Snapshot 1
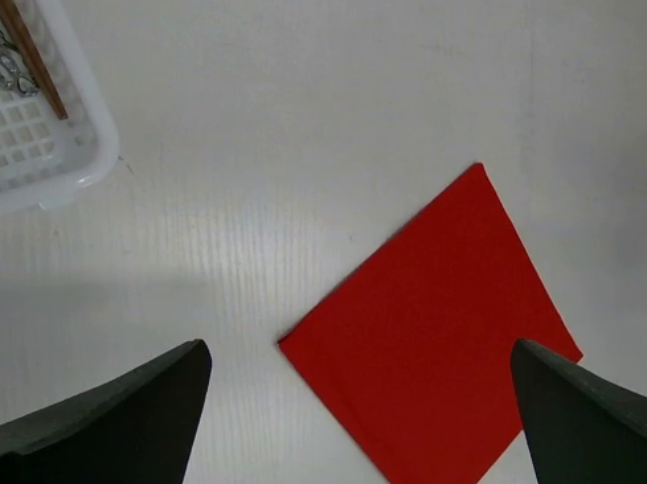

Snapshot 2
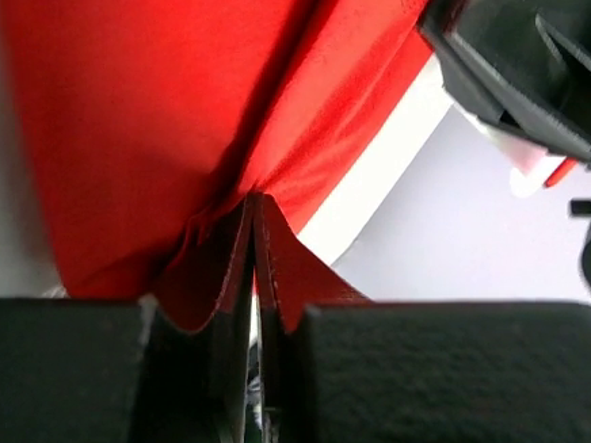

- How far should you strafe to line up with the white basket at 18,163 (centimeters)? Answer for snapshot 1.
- 15.8 cm to the left
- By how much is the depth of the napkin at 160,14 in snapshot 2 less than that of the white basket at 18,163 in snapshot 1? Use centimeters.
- 17.5 cm
